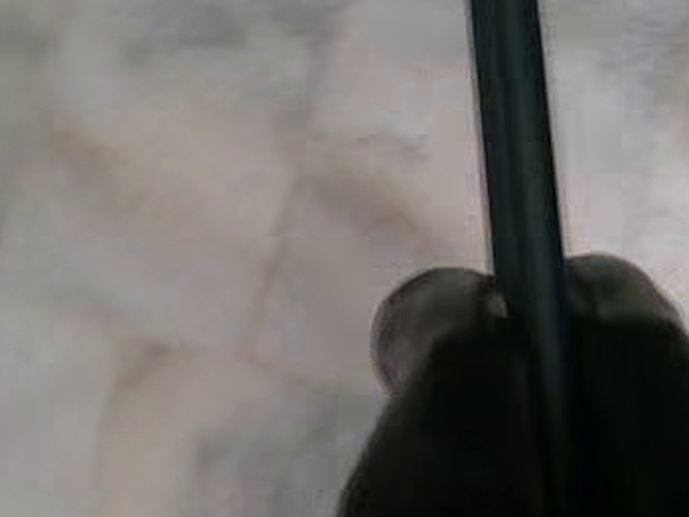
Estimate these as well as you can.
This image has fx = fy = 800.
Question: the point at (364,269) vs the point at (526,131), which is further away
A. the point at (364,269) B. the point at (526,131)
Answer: A. the point at (364,269)

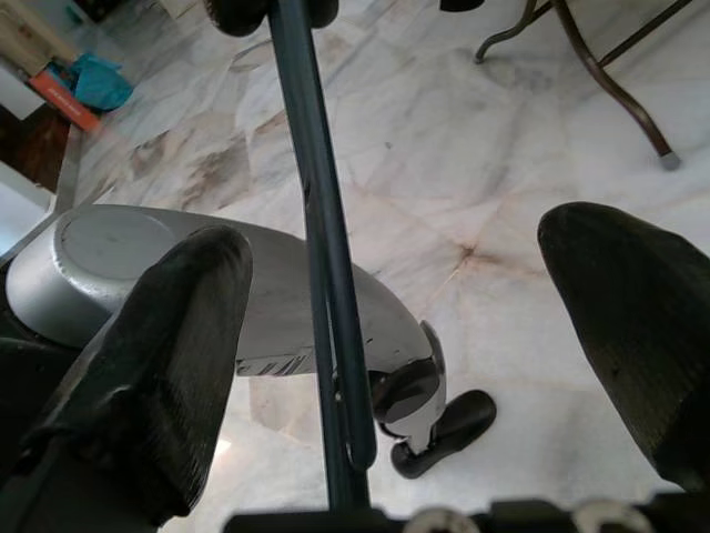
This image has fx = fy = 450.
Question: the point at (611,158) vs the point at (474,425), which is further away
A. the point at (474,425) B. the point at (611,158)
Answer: B. the point at (611,158)

